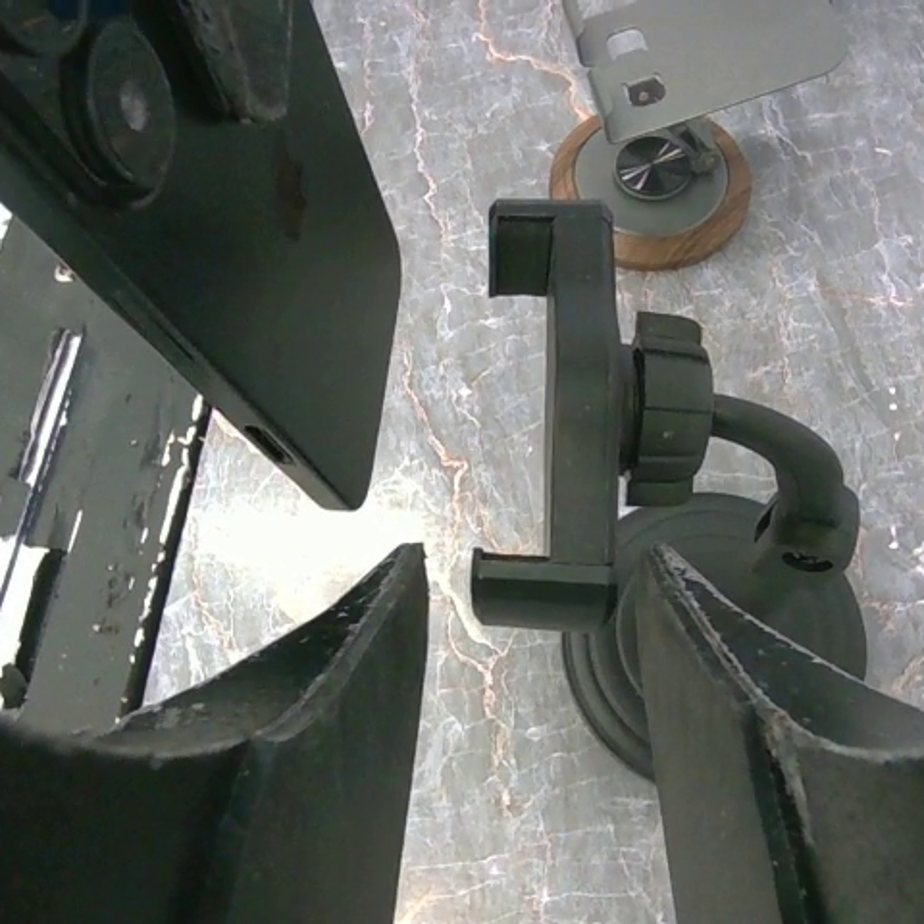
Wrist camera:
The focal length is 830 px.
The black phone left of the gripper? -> Yes.
